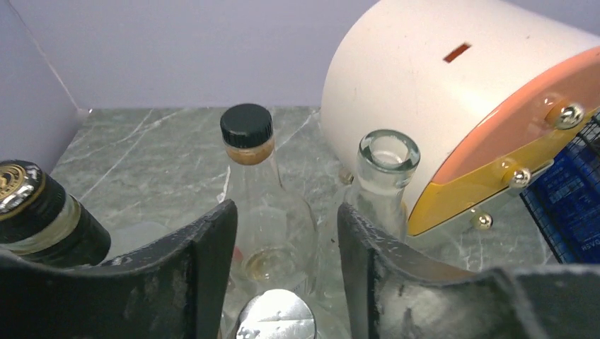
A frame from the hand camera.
Sliding the black-capped flask seen at (246,127) toward the dark gold-topped bottle seen at (28,205)? Push it right or left, as the camera sees it?
=> left
Viewing this photo the right way up, on which side of the dark gold-topped bottle seen at (28,205) does the black-capped flask seen at (246,127) appear: left or right?
=> right
Suppose the photo is turned upside down. Does the black-capped flask seen at (246,127) end up nearer the bottom than the dark gold-topped bottle seen at (28,205)?
=> yes
